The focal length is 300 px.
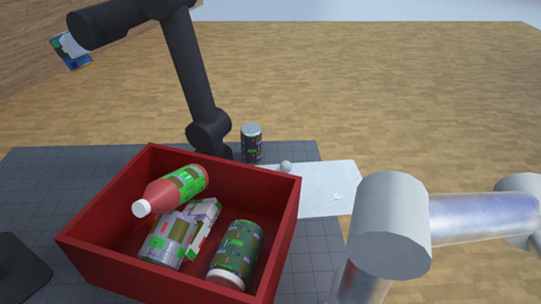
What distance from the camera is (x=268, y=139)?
2.509 m

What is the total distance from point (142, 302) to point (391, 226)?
22.19 inches

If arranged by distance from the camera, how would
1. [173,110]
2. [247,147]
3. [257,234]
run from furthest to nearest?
[173,110] → [247,147] → [257,234]

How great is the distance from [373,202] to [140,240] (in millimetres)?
617

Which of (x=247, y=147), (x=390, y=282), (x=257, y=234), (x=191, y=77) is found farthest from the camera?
(x=247, y=147)

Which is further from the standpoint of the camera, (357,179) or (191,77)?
(357,179)

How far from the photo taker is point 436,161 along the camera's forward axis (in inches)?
91.89

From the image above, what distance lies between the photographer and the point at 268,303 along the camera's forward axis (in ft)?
1.841

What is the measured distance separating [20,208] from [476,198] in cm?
103.8

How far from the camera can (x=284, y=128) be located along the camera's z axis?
262.6cm

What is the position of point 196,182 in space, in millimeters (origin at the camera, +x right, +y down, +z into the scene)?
(-160, 67, 656)

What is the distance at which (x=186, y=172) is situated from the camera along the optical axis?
65.2cm

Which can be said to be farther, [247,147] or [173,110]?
[173,110]

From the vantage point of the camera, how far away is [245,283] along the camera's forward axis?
0.617 m

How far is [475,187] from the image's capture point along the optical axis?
6.989 ft

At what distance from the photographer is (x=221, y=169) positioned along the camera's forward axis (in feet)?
2.424

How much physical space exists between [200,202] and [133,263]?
0.264 m

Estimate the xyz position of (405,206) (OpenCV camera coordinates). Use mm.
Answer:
(146, 59, 328)

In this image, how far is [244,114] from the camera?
277.6 centimetres

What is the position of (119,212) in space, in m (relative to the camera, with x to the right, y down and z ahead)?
(-0.349, 0.139, 0.701)

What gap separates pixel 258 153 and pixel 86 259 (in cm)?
52.1

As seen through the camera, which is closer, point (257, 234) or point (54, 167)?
point (257, 234)

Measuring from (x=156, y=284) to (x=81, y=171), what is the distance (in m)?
0.565
